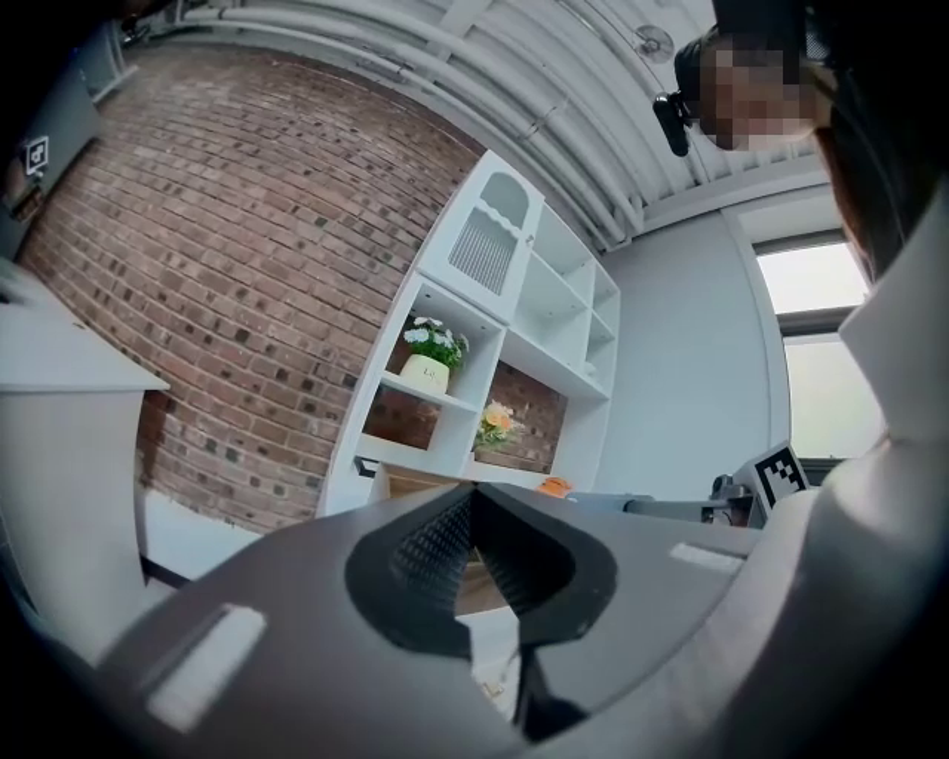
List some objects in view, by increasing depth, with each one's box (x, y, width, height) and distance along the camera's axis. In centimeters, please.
potted white flower plant: [400, 317, 70, 76], 57.1 cm
white cabinet: [418, 153, 126, 170], 59.0 cm
white shelf cabinet: [317, 153, 303, 363], 63.4 cm
yellow flower bouquet: [474, 400, 48, 48], 63.7 cm
orange object: [537, 477, 35, 21], 91.8 cm

